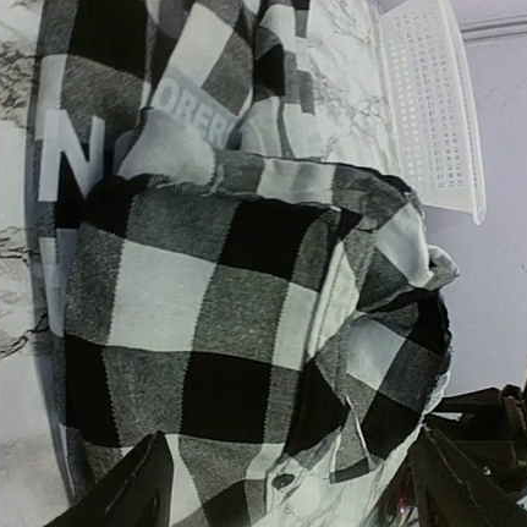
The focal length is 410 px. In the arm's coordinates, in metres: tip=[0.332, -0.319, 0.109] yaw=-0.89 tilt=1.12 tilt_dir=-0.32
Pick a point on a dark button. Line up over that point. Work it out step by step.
Dark button: pixel (283, 481)
Going straight down, the gripper lands at: (119, 404)
Error right in the image ≈ 0.095 m
Error up in the image ≈ -0.070 m
Image right, in the arm's axes = (cos(yaw), sin(yaw)) = (cos(-0.89), sin(-0.89)) = (0.629, -0.777)
Image up, in the arm's axes = (-sin(yaw), cos(yaw)) = (0.777, 0.629)
Move = error right × image right + error up × image up = 0.095 × (0.629, -0.777) + (-0.070) × (0.777, 0.629) = (0.005, -0.118) m
Target = tip + move = (0.332, -0.319) + (0.005, -0.118) = (0.337, -0.437) m
Length of the move = √(0.005² + (-0.118)²) = 0.118 m
Lined up before moving (within 0.02 m)? 0.118 ≥ 0.02, so no
